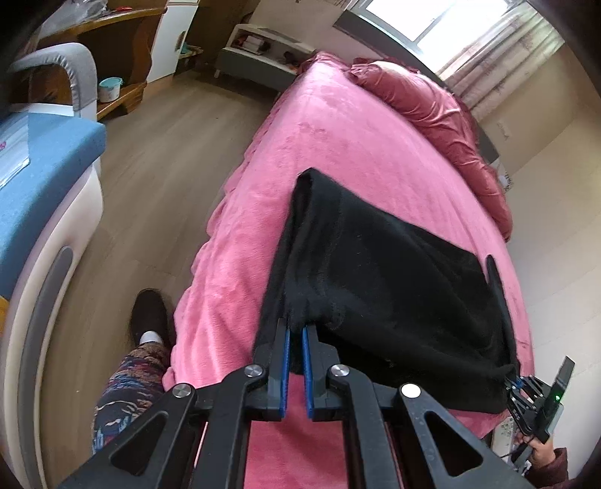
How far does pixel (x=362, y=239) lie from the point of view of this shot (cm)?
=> 22.9
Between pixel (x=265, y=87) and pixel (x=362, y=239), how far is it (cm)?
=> 163.8
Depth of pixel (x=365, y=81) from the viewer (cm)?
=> 77.4
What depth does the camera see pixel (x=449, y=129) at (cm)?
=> 88.0
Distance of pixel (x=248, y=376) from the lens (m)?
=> 0.075
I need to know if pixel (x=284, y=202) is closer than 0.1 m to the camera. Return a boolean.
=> false
